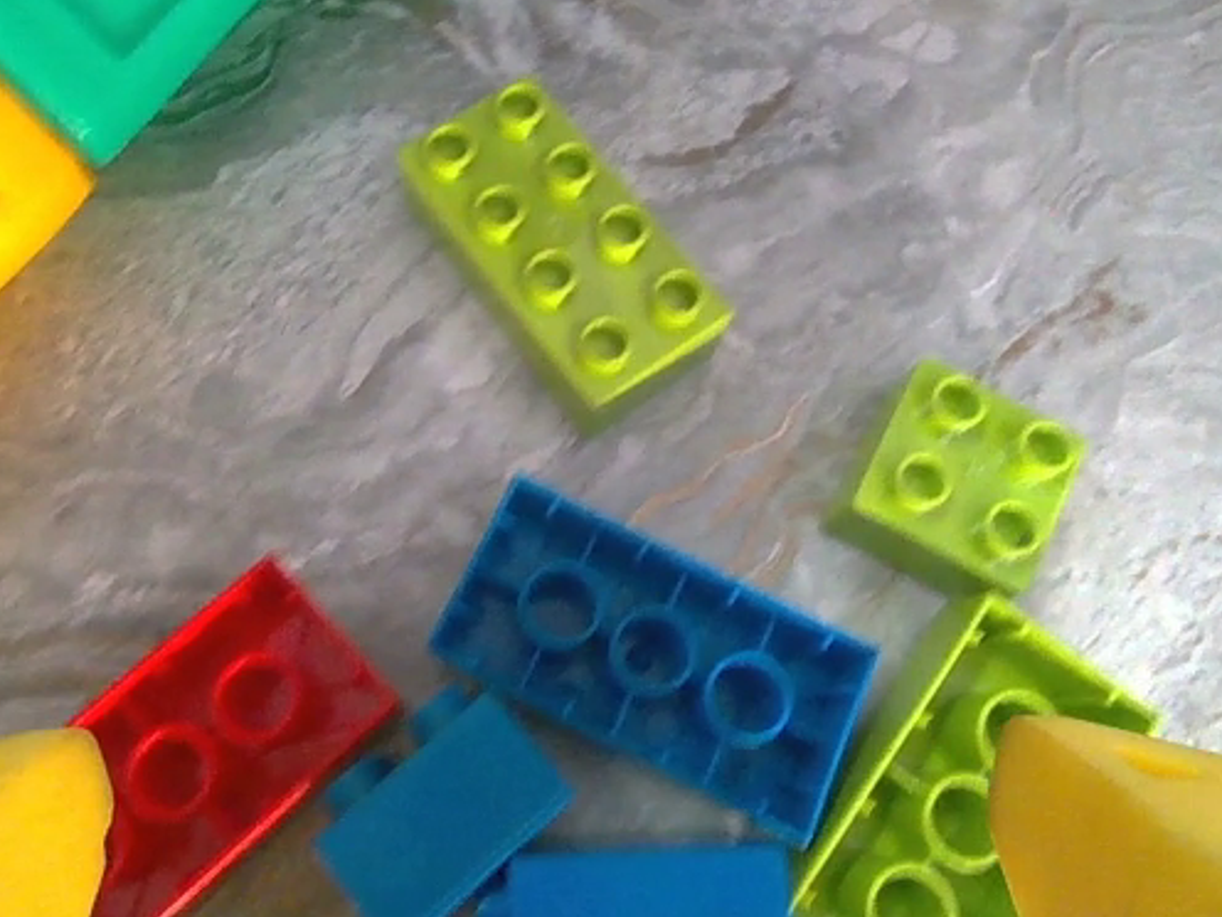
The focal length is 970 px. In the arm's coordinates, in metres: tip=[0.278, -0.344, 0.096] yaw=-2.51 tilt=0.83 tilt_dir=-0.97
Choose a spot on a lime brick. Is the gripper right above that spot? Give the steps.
Lime brick: pixel (562, 247)
Where the gripper would land: (536, 786)
Error right in the image ≈ 0.005 m
Error up in the image ≈ 0.092 m
Image right, in the arm's axes = (cos(yaw), sin(yaw)) = (cos(-2.51), sin(-2.51)) = (-0.807, -0.590)
Image up, in the arm's axes = (-sin(yaw), cos(yaw)) = (0.590, -0.807)
Move = error right × image right + error up × image up = 0.005 × (-0.807, -0.590) + 0.092 × (0.590, -0.807) = (0.050, -0.077) m
Goal = tip + move = (0.278, -0.344) + (0.050, -0.077) = (0.328, -0.421) m
Length of the move = √(0.050² + (-0.077)²) = 0.092 m
Lined up (within 0.02 m)? 0.092 ≥ 0.02, so no
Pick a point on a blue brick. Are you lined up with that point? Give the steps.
Blue brick: pixel (654, 649)
Where the gripper would land: (536, 786)
Error right in the image ≈ 0.020 m
Error up in the image ≈ 0.020 m
Image right, in the arm's axes = (cos(yaw), sin(yaw)) = (cos(-2.51), sin(-2.51)) = (-0.807, -0.590)
Image up, in the arm's axes = (-sin(yaw), cos(yaw)) = (0.590, -0.807)
Move = error right × image right + error up × image up = 0.020 × (-0.807, -0.590) + 0.020 × (0.590, -0.807) = (-0.004, -0.028) m
Goal = tip + move = (0.278, -0.344) + (-0.004, -0.028) = (0.274, -0.372) m
Length of the move = √((-0.004)² + (-0.028)²) = 0.028 m
Lined up (within 0.02 m)? 0.028 ≥ 0.02, so no
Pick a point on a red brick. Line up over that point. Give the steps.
Red brick: pixel (222, 723)
Where the gripper would land: (536, 786)
Error right in the image ≈ -0.047 m
Error up in the image ≈ 0.008 m
Image right, in the arm's axes = (cos(yaw), sin(yaw)) = (cos(-2.51), sin(-2.51)) = (-0.807, -0.590)
Image up, in the arm's axes = (-sin(yaw), cos(yaw)) = (0.590, -0.807)
Move = error right × image right + error up × image up = -0.047 × (-0.807, -0.590) + 0.008 × (0.590, -0.807) = (0.043, 0.021) m
Goal = tip + move = (0.278, -0.344) + (0.043, 0.021) = (0.321, -0.323) m
Length of the move = √(0.043² + 0.021²) = 0.048 m
Lined up already (within 0.02 m)? 0.048 ≥ 0.02, so no
